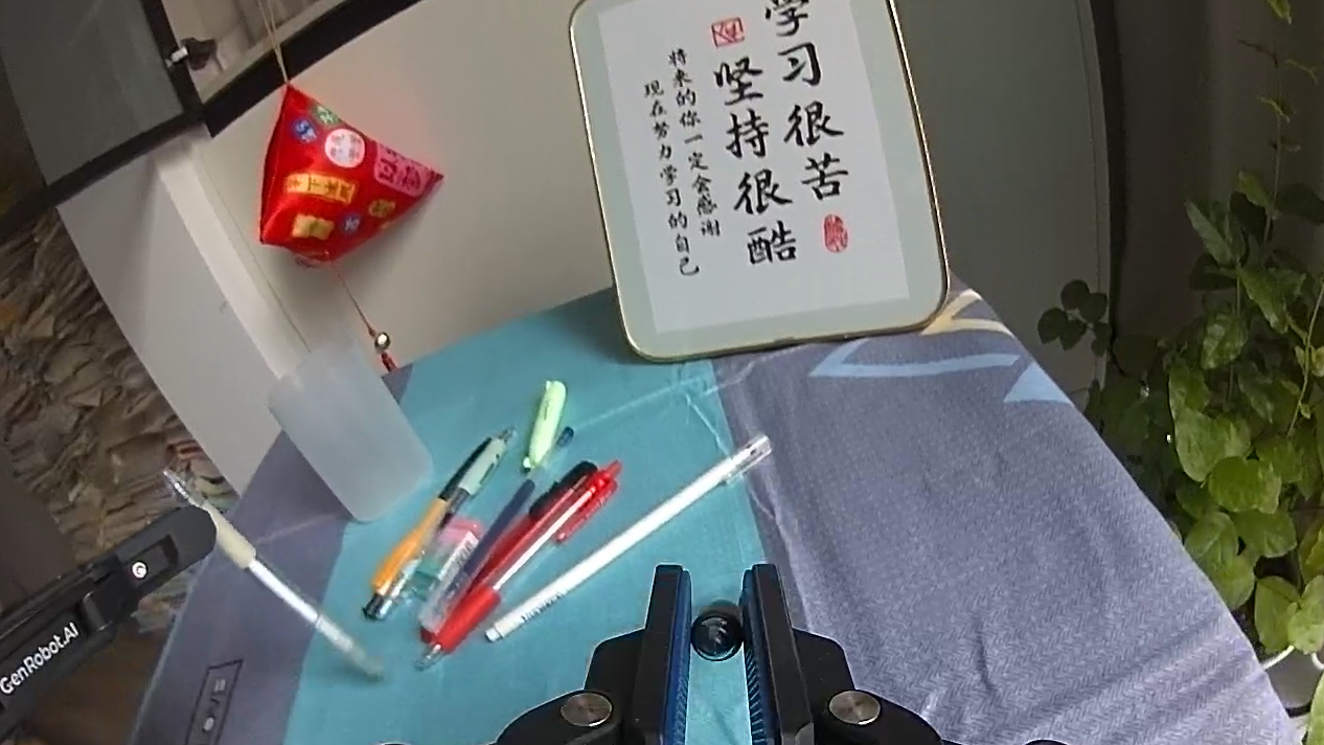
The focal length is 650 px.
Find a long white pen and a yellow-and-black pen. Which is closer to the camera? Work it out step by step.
Long white pen: at (631, 539), depth ≈ 28.0 cm
Yellow-and-black pen: at (427, 527), depth ≈ 32.4 cm
Depths: 28.0 < 32.4
Closer to the camera: long white pen
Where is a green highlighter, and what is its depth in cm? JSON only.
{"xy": [543, 423], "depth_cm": 35.9}
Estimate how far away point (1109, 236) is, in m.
0.732
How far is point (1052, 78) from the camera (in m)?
0.606
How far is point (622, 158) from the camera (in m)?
0.362
